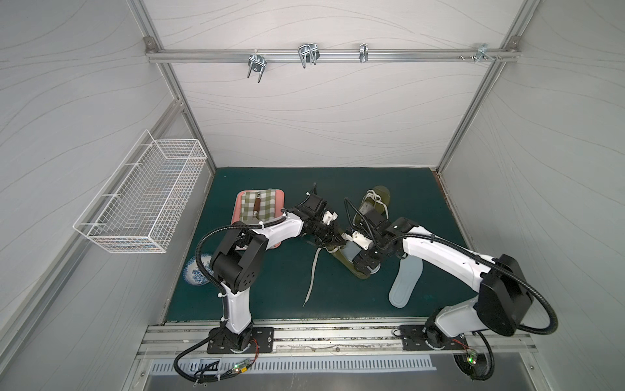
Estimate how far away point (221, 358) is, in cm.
72.1
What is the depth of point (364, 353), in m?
0.734
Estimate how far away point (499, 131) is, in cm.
88.6
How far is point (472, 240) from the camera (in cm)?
103.9
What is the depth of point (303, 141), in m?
1.147
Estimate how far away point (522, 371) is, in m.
0.718
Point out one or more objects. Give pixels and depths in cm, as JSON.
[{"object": "white vent strip", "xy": [355, 365], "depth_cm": 71.3}]
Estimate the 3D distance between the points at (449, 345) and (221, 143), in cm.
118.7
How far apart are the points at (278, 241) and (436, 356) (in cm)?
61.2
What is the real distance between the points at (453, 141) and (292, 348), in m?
1.088
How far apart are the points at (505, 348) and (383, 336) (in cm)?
37.6
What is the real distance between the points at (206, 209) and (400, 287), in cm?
87.0
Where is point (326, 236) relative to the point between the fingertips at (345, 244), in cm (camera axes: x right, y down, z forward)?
-7.2, -4.4, -6.8
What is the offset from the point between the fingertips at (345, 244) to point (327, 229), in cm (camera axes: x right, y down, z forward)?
-6.6, -6.7, -6.0
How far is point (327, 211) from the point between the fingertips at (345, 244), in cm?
13.9
